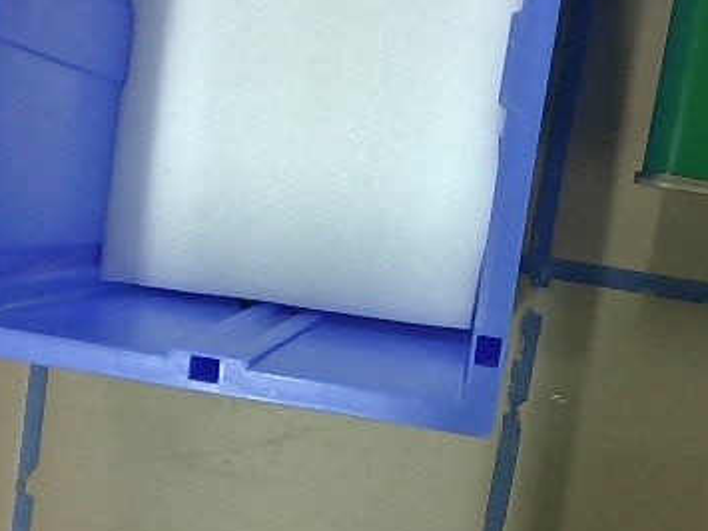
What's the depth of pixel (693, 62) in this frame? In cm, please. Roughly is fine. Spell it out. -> thirty-five centimetres
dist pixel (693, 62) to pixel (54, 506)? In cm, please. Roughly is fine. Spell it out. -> thirty-eight centimetres
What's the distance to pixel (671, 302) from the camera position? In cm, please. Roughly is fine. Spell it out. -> forty-two centimetres
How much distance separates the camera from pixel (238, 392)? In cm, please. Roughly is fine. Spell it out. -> thirty-two centimetres
